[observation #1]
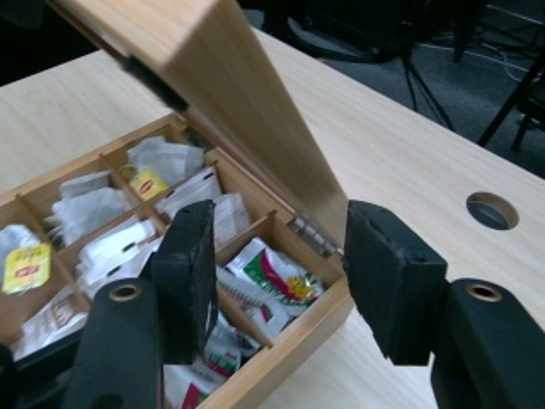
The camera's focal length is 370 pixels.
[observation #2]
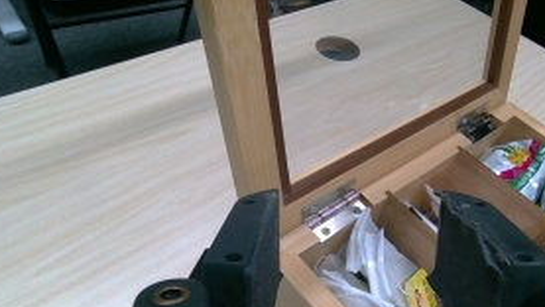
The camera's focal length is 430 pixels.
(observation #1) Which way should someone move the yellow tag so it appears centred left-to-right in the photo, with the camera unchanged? Right
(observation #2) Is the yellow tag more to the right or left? Right
